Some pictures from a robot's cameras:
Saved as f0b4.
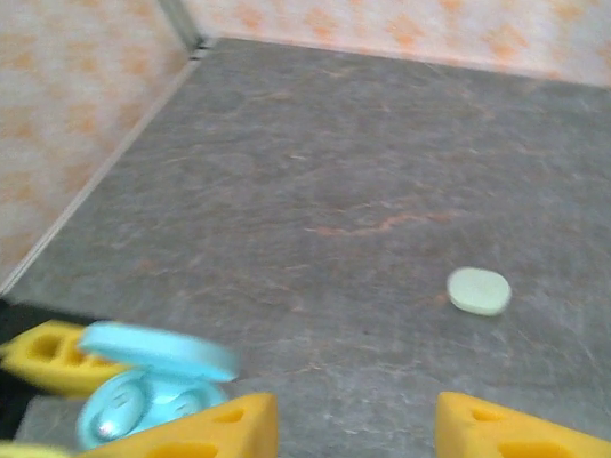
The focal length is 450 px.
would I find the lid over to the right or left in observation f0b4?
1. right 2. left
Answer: 2. left
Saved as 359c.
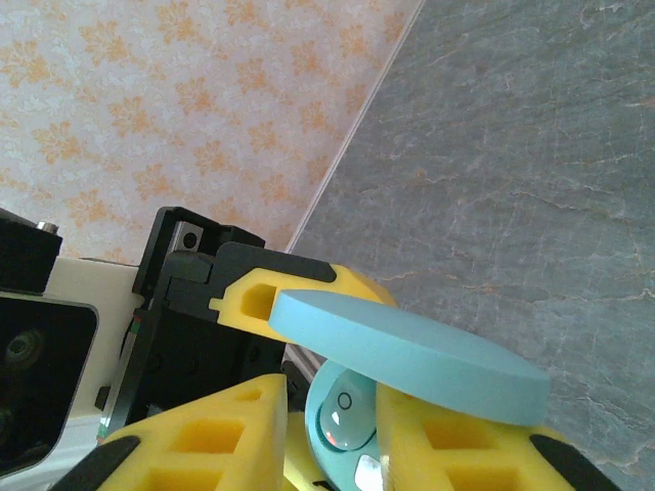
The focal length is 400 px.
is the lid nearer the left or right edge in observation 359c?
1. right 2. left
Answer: 1. right
